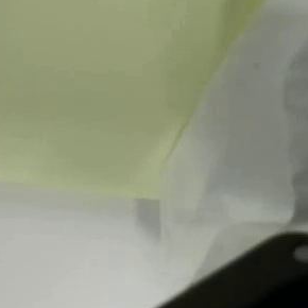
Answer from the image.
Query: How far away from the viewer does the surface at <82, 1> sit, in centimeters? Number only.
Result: 15.9
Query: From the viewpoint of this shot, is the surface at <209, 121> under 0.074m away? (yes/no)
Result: No
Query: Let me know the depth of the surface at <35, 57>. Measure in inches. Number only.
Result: 6.5
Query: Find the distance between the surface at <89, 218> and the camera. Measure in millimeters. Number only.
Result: 194
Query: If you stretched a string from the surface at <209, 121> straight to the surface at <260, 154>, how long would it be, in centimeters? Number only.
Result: 1.4
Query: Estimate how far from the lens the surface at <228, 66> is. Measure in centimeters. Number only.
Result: 15.9
